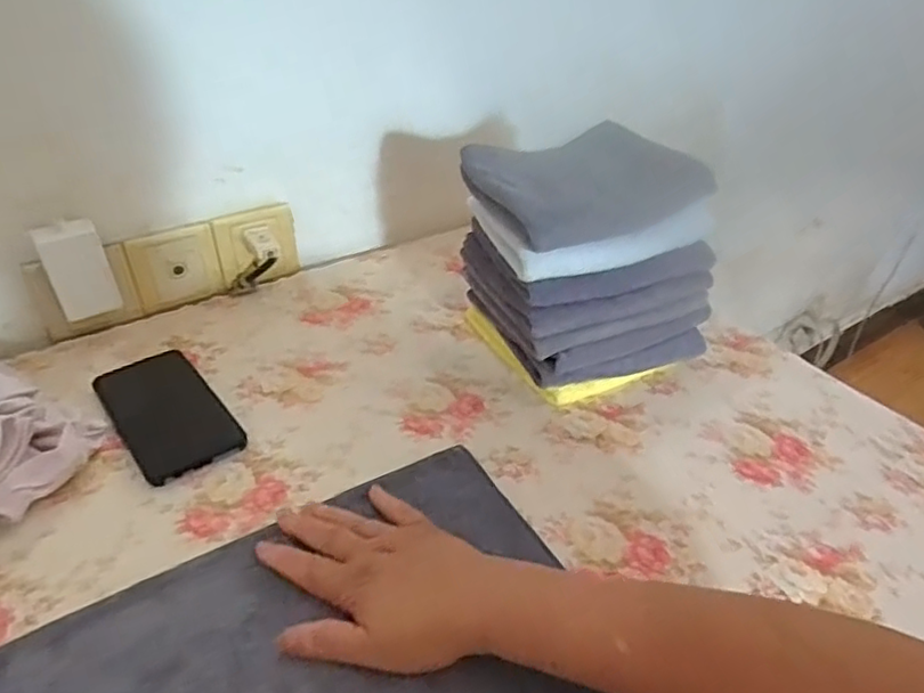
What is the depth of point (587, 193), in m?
0.60
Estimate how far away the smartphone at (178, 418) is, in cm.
60.3
